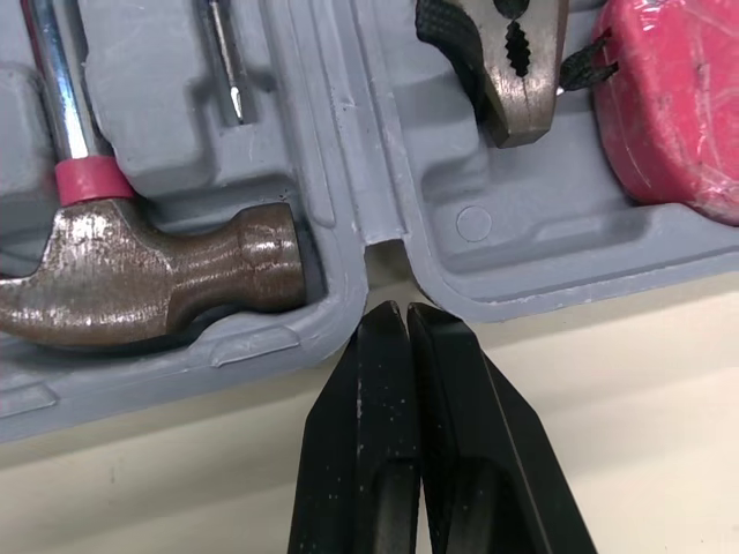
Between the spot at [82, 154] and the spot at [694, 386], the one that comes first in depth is the spot at [82, 154].
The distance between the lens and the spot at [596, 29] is 9.6 centimeters.
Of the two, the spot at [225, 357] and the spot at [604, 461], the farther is the spot at [604, 461].
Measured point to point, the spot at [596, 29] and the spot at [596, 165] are 2.9 centimeters apart.
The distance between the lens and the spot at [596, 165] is 10.1 centimeters.
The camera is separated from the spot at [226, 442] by 10.1 centimeters.
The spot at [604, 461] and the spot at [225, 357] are 9.1 centimeters apart.
